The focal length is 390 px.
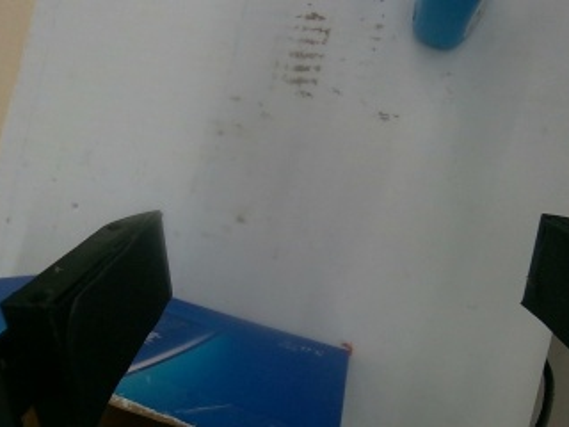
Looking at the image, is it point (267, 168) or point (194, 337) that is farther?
point (267, 168)

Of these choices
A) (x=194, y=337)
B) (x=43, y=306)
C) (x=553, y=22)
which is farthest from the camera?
(x=553, y=22)

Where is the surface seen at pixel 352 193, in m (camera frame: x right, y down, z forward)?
(0.055, -0.016, 0.309)

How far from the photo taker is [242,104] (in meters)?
0.330

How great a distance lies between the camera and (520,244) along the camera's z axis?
283 millimetres

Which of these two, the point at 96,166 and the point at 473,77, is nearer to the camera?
the point at 473,77

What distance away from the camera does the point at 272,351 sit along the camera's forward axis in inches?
10.30

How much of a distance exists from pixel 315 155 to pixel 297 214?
0.050 meters

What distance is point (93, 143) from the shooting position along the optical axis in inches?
14.02

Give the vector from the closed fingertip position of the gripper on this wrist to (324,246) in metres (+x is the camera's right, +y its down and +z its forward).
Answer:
(0.016, 0.019, 0.198)

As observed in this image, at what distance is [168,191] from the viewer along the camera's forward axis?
340 mm

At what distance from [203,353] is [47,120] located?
275 mm

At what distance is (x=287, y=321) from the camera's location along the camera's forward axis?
31.4 cm

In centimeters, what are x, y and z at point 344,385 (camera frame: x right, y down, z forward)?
(3.7, 10.5, 23.4)

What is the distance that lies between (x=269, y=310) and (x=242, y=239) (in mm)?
62

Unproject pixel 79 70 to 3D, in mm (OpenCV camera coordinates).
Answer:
(-187, -131, 363)

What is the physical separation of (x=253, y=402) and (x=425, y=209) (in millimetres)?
193

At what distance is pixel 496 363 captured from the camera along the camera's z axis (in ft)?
0.928

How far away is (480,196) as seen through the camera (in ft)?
0.952

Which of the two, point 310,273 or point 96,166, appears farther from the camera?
point 96,166

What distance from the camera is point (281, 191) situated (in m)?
0.320

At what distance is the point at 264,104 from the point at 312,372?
213 mm

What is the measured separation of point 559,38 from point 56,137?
43.4 centimetres

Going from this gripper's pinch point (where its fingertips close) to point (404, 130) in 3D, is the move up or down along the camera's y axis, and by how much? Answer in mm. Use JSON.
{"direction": "up", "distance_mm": 74}

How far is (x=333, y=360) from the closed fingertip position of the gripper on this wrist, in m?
0.186

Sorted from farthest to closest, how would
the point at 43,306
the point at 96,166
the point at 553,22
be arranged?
the point at 96,166 > the point at 553,22 > the point at 43,306

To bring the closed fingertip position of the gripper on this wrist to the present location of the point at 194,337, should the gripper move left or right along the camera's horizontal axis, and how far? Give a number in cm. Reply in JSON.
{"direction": "left", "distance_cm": 7.4}
